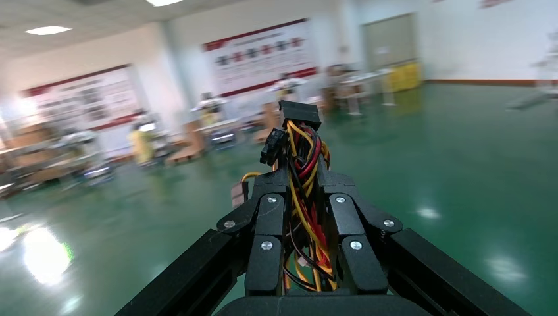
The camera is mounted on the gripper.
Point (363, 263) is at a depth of 8.3 centimetres.
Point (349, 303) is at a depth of 6.5 centimetres.
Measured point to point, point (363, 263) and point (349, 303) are 2.0 centimetres apart.
